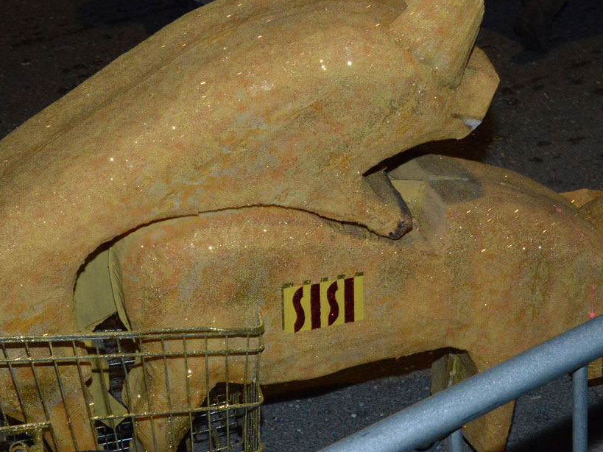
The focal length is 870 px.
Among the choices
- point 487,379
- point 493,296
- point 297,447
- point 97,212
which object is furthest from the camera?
point 297,447

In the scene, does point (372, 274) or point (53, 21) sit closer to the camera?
point (372, 274)

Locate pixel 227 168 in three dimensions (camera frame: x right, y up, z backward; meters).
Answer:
(-0.15, 0.12, -1.79)

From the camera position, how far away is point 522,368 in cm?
118

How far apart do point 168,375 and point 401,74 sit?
83 centimetres

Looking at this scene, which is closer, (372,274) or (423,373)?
(372,274)

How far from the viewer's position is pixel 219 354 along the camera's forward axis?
1916 mm

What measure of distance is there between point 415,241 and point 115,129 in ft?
2.38

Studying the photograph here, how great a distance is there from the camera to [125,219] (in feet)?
5.85

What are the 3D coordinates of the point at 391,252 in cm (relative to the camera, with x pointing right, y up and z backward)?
(20, -6, -198)

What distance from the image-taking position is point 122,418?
77.5 inches

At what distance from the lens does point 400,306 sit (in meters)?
2.03

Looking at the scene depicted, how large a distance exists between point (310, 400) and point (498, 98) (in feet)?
7.20

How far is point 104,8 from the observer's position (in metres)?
5.59

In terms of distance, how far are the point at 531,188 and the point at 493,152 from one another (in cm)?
171

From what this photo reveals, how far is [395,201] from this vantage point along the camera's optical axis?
197 centimetres

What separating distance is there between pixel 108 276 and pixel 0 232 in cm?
42

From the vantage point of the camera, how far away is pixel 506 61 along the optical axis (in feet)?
15.3

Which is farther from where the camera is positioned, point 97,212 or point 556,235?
point 556,235

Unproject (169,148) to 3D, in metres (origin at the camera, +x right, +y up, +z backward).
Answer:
(-0.26, 0.16, -1.75)

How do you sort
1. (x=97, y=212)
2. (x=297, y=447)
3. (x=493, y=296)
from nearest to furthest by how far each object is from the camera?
(x=97, y=212)
(x=493, y=296)
(x=297, y=447)

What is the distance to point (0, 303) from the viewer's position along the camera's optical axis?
1.78 meters

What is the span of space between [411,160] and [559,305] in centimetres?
52
